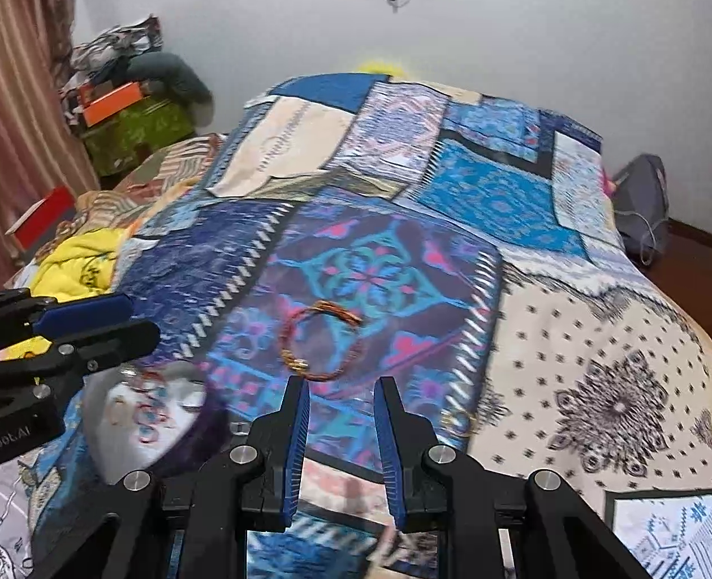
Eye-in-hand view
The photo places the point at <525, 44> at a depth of 96.0cm.
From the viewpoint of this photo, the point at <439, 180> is 53.8cm away.
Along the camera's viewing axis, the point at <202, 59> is 132.3cm out.
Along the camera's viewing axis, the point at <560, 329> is 23.9cm out.
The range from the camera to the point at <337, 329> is 25.8cm.
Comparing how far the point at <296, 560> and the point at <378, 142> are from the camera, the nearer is the point at <296, 560>.
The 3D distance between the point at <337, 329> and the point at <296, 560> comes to 16.4cm.
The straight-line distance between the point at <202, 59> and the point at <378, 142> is 138.0cm.
